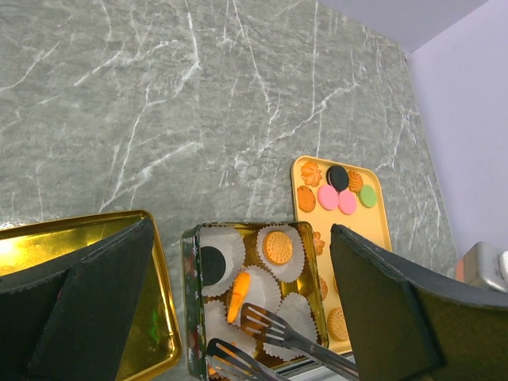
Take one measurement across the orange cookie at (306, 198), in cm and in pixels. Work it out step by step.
Actual size ≈ 4.2 cm
Opposite edges: (306, 186), (306, 212)
Size in pixels = 212 - 186 = 26 px
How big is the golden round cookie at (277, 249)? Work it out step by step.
Actual size ≈ 4.6 cm
Opposite edges: (277, 231), (277, 264)
Size in pixels = 264 - 231 = 33 px
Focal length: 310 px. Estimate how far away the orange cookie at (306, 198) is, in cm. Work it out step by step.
Distance from the camera = focal length · actual size / size in pixels = 310 · 4.2 / 26 = 50.1 cm
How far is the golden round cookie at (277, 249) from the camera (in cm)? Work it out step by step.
Distance from the camera = focal length · actual size / size in pixels = 310 · 4.6 / 33 = 43.2 cm
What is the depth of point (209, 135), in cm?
44.5
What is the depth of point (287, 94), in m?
0.557
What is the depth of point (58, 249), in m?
0.311
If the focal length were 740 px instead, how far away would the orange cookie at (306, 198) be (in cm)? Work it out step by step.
Distance from the camera = focal length · actual size / size in pixels = 740 · 4.2 / 26 = 119.5 cm
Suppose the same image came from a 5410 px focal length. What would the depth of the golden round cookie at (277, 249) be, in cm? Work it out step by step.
Distance from the camera = focal length · actual size / size in pixels = 5410 · 4.6 / 33 = 754.1 cm
